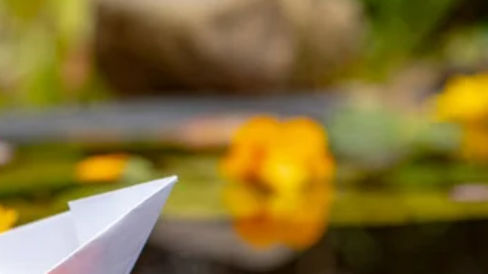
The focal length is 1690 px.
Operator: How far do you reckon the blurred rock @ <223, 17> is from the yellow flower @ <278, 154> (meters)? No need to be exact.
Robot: Looks like 0.9 m.
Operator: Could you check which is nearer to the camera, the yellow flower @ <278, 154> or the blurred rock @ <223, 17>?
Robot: It's the yellow flower.
